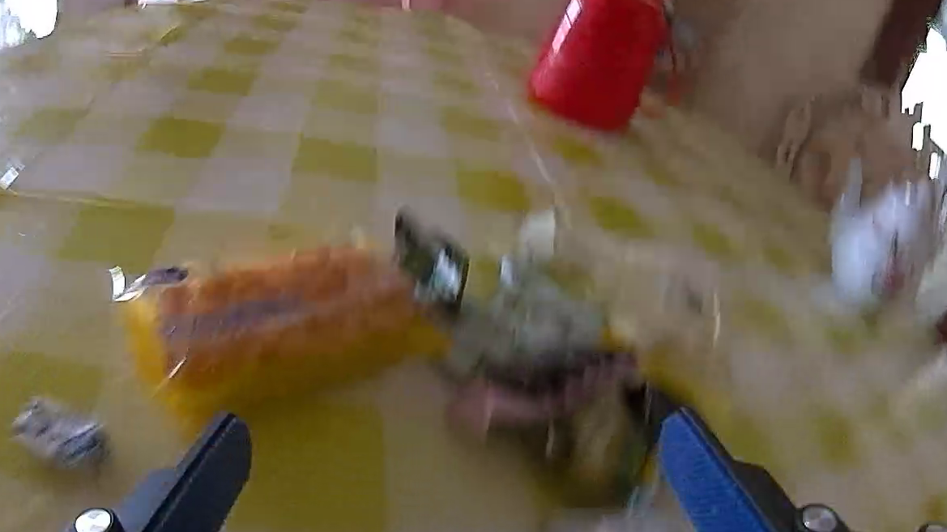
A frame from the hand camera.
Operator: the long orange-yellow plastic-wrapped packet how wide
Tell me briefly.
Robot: Best guess: 5.1 cm.
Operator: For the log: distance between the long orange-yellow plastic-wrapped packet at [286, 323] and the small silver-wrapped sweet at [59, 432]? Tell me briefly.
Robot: 8.9 cm or so.
